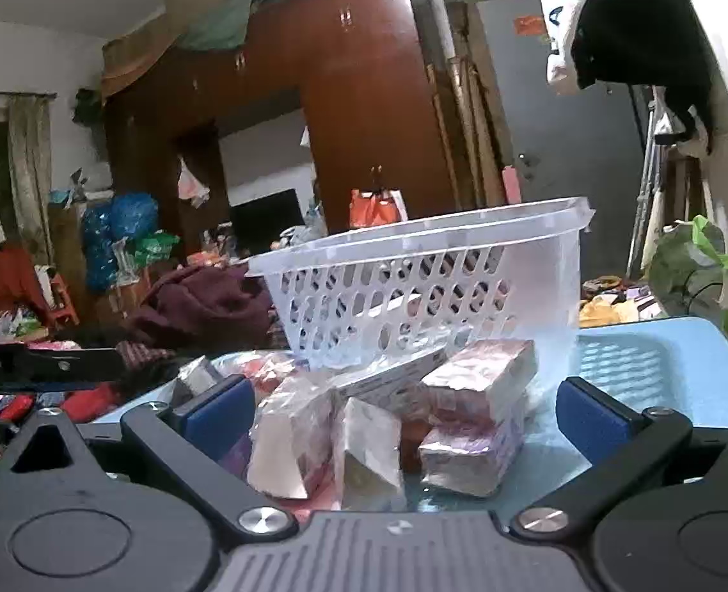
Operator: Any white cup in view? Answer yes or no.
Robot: no
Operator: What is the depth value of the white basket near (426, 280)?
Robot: The depth is 0.3 meters.
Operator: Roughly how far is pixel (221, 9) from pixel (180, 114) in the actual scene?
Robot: Just about 0.8 meters.
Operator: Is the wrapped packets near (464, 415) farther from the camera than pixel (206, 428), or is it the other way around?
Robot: That would be the wrapped packets near (464, 415).
